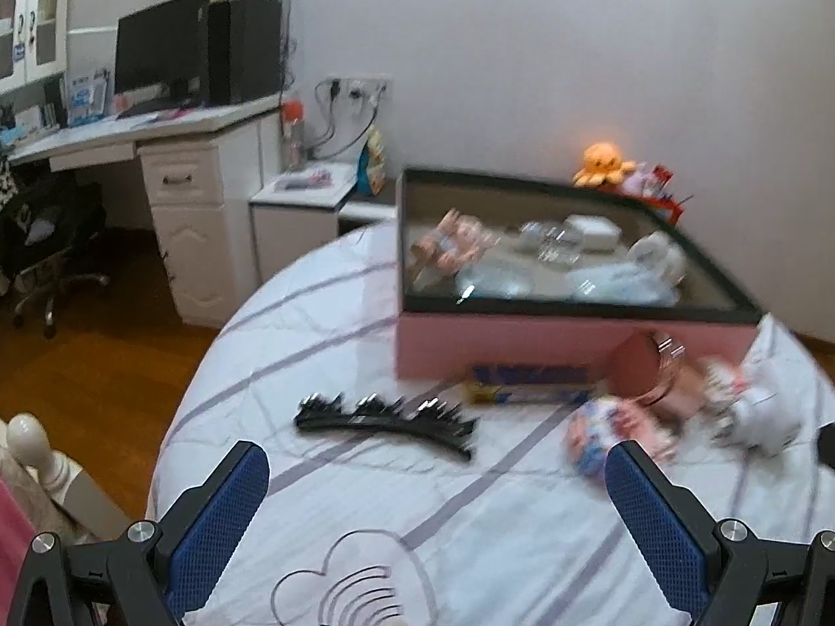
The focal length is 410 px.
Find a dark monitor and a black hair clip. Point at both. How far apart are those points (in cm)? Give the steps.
Dark monitor: pixel (158, 47), depth ~ 100.2 cm
Black hair clip: pixel (437, 424), depth ~ 20.6 cm
Gap in the image plane ~ 152.0 cm
Depth gap = 100.2 - 20.6 = 79.6 cm
Distance = sqrt(gap in the image plane**2 + depth gap**2) = sqrt(152.0**2 + 79.6**2) = 171.6 cm
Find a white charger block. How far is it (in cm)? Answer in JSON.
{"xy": [599, 233], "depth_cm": 39.2}
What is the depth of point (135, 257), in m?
1.627
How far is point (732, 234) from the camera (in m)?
1.382
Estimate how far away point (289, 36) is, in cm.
113.9
